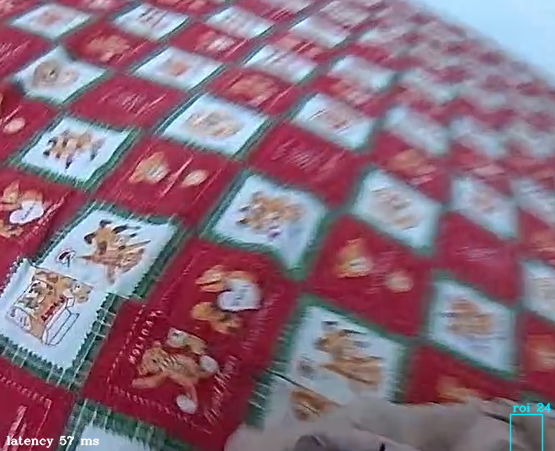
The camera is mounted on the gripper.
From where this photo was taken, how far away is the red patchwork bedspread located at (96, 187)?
369 mm
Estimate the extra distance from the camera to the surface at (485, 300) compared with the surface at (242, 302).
77 mm
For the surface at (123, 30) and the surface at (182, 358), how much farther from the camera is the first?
281 mm
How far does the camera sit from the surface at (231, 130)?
460 mm
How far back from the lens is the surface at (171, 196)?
378 mm
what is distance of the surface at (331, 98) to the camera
566 mm
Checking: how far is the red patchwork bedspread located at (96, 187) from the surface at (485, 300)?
328 mm
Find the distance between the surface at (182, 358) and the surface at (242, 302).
59 mm
